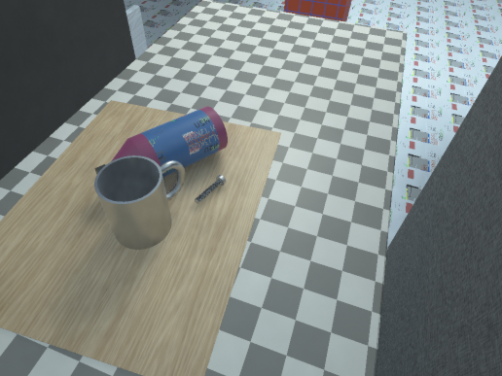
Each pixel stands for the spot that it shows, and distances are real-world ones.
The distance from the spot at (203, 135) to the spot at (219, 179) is 65 millimeters.
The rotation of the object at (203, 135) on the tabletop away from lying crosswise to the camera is 38°.
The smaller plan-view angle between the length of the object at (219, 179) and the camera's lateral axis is 52°.
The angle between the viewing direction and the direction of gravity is 42°.
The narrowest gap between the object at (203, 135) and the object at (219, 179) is 37 millimeters.
